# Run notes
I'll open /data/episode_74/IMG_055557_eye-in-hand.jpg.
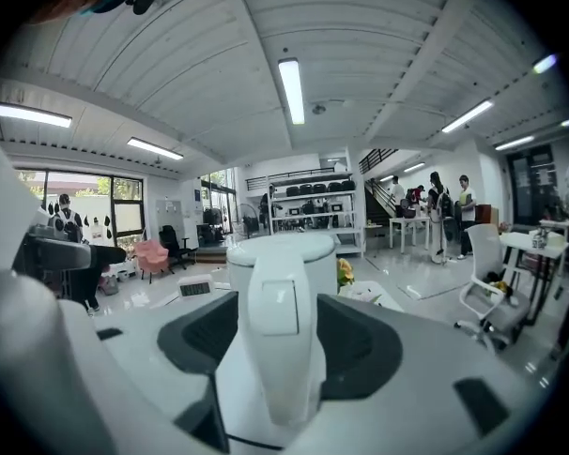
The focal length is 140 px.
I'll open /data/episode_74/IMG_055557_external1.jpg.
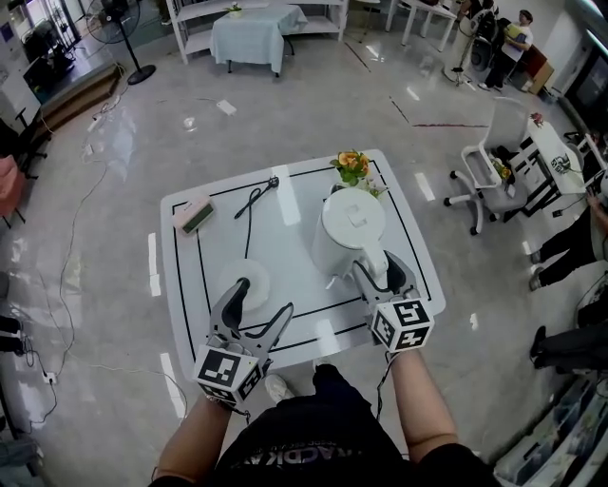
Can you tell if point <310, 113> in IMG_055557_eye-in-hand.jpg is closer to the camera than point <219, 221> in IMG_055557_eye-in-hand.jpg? Yes.
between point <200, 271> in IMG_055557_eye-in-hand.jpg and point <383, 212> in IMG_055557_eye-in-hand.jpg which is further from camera Point <383, 212> in IMG_055557_eye-in-hand.jpg.
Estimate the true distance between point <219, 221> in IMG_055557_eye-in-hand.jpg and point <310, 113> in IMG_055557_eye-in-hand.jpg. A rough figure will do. 4.7 m.
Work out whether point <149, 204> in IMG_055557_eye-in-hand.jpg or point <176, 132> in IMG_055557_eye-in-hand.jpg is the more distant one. Point <149, 204> in IMG_055557_eye-in-hand.jpg.
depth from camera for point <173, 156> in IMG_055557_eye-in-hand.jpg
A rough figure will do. 2.1 m.
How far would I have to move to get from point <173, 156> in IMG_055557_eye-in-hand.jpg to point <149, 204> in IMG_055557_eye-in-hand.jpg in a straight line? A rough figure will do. 1.9 m.
